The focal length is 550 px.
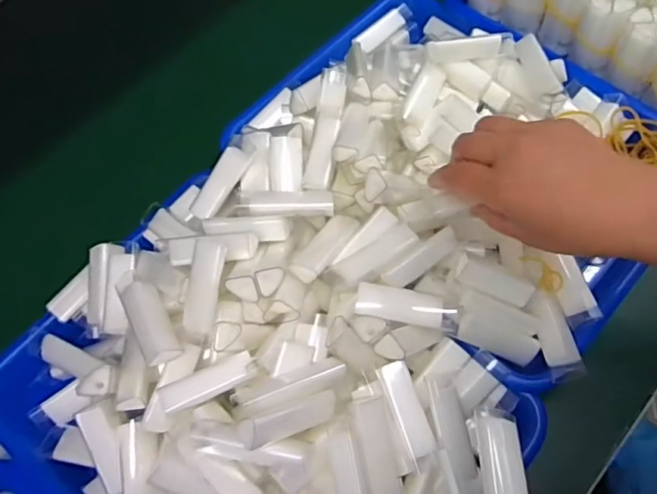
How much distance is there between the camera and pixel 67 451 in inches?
15.08

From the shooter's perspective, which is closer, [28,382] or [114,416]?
[114,416]

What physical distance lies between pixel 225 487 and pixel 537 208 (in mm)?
231

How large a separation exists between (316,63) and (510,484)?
384 millimetres

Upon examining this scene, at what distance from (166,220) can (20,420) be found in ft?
0.546

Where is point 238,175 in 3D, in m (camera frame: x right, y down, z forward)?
(-0.061, -0.050, 0.398)

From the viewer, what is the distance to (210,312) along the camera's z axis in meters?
0.350

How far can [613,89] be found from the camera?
421 mm

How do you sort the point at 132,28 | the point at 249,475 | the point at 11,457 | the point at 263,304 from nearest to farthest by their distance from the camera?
the point at 249,475 → the point at 263,304 → the point at 11,457 → the point at 132,28

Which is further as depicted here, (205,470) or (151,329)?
(151,329)

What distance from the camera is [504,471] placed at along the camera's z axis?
0.238 m

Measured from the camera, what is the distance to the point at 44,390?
16.30 inches

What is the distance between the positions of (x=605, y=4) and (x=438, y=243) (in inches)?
9.21

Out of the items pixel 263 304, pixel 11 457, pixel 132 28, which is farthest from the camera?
pixel 132 28

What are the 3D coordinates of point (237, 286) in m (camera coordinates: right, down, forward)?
(-0.053, 0.024, 0.337)

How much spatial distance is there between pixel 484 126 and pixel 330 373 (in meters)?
0.178

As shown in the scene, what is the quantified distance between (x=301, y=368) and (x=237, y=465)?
0.207 feet

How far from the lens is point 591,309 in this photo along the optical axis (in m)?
0.353

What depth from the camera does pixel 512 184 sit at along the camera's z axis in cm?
30.3

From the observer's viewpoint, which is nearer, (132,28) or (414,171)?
(414,171)

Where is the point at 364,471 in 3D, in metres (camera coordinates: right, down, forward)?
(0.021, 0.125, 0.300)

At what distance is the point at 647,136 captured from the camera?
1.274 feet

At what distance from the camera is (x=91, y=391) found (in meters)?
0.341
